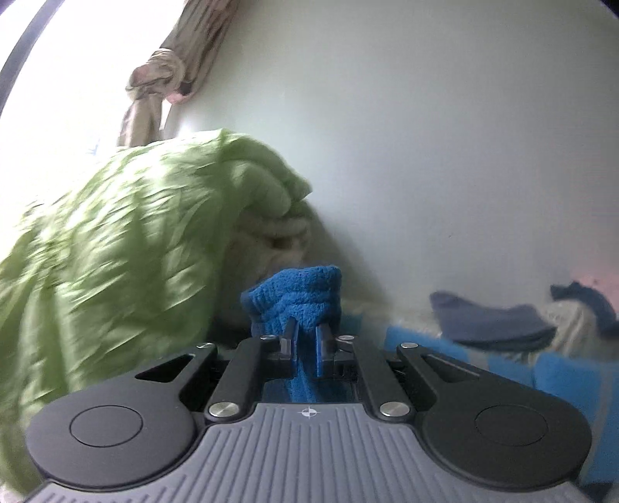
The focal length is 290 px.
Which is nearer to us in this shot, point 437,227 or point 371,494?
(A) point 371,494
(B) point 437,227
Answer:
(A)
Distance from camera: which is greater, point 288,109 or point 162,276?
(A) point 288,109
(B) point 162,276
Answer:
(A)
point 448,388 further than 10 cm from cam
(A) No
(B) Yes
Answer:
(A)
